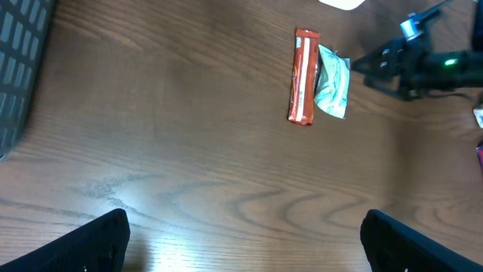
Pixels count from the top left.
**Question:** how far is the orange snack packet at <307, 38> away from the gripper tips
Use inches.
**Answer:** Approximately 17.1 in

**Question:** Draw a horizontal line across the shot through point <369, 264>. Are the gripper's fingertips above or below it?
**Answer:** Above

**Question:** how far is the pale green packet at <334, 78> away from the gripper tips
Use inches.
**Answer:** Approximately 16.5 in

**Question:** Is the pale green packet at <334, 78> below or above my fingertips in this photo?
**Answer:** Above

